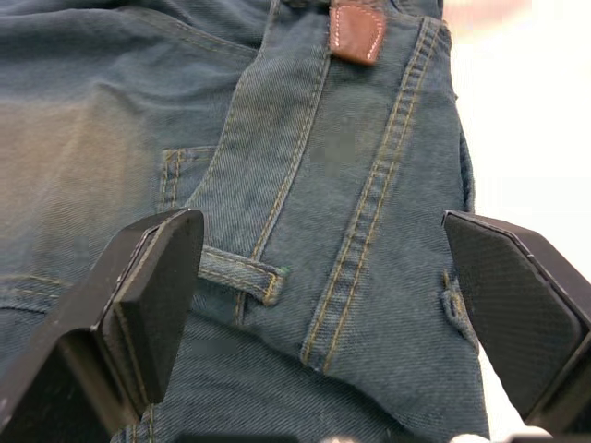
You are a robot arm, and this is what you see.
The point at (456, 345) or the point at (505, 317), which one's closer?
The point at (505, 317).
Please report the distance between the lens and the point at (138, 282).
I'd estimate 6.2 cm.
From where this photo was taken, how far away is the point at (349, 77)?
Looks like 20.0 cm.
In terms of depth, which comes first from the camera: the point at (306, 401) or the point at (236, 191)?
Closer: the point at (306, 401)
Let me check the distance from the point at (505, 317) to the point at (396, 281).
Roughly 8.4 cm in a straight line.
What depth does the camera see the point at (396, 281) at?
Its depth is about 15.8 cm.
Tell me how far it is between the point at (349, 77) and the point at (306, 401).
Around 16.3 cm, point to point.
